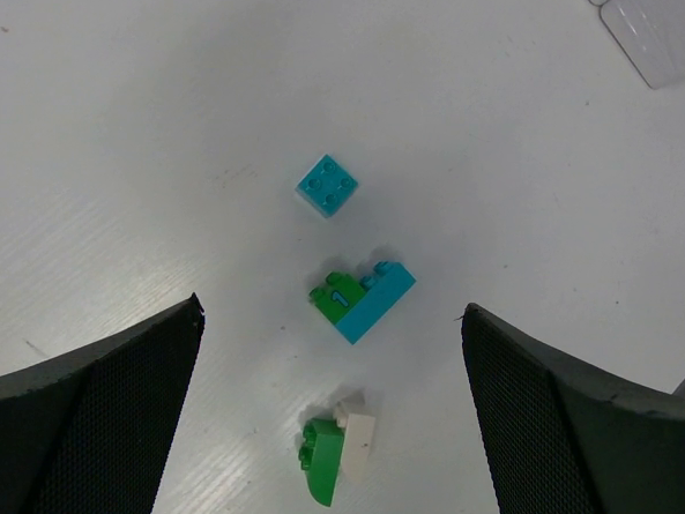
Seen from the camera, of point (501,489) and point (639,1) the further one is point (639,1).
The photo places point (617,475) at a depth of 63 mm.
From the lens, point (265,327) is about 323 mm away.
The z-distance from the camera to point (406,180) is 349 mm.
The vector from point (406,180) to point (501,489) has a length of 266 mm.
